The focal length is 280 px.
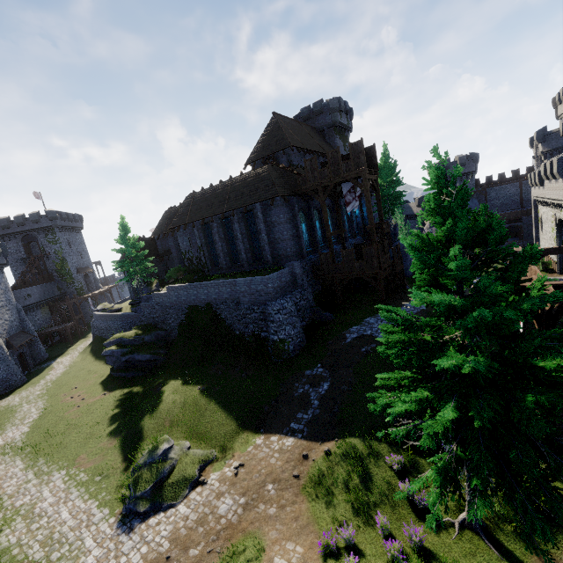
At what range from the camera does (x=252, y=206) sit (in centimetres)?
2570

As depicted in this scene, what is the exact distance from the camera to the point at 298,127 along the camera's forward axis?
3831cm

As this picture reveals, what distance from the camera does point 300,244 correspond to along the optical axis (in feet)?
86.1

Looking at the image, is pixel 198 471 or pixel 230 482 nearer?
pixel 230 482

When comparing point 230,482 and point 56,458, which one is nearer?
point 230,482

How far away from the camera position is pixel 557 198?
27641 mm

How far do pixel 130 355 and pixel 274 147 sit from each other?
27.6 meters

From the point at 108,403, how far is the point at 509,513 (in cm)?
2652

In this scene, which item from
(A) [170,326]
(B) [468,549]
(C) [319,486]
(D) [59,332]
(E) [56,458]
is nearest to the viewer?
(B) [468,549]

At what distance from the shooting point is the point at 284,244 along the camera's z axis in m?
25.1

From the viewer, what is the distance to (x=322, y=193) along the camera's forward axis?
2388 centimetres

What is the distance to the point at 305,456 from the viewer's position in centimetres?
1328

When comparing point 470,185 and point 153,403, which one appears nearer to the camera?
point 153,403

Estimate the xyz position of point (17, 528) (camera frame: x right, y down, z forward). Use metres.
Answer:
(-12.50, 11.67, 13.31)

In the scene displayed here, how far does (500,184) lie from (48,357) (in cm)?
8103

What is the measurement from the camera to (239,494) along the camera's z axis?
40.7 ft

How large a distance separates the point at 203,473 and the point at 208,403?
487 cm

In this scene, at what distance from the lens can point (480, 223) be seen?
6.12 m

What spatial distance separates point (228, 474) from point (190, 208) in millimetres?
25880

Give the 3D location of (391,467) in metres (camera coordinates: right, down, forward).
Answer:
(4.39, 7.46, 11.28)

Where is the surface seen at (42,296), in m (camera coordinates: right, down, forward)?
(-40.88, 2.48, 48.19)

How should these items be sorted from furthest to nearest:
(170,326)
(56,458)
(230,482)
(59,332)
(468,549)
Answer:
(59,332) → (170,326) → (56,458) → (230,482) → (468,549)

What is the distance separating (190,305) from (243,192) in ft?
39.5
